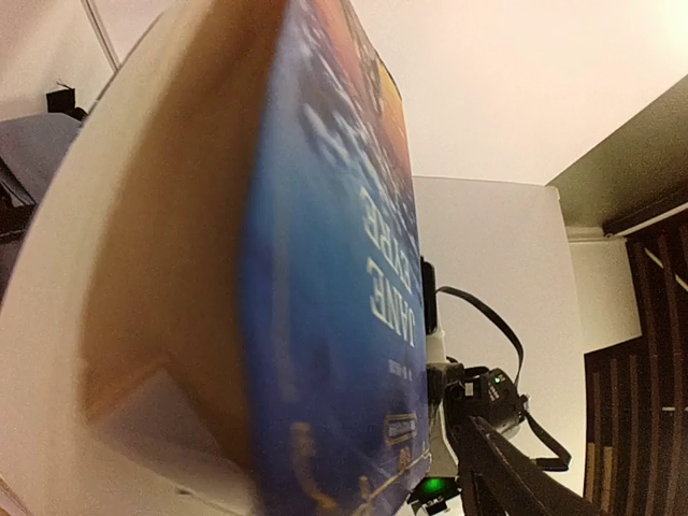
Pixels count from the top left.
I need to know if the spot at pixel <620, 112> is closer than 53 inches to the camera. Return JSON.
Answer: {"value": true}
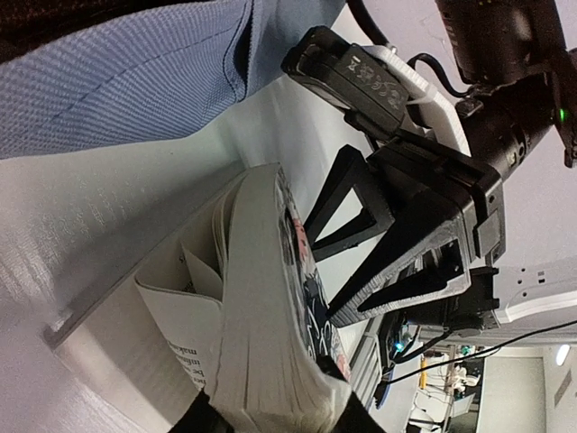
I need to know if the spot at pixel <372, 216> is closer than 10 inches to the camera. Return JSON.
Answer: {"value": true}
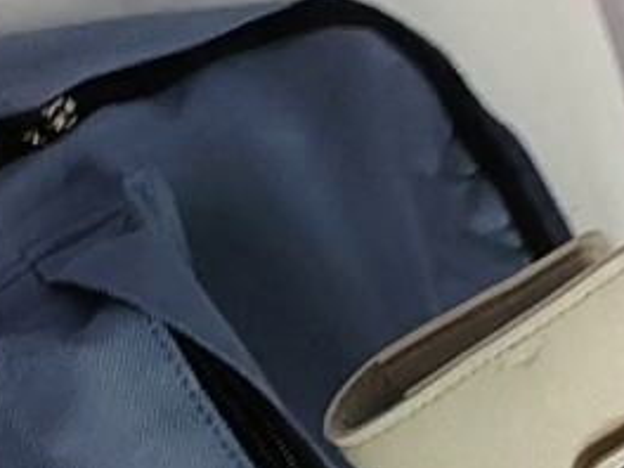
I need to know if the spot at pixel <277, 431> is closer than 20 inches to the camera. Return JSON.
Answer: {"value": true}
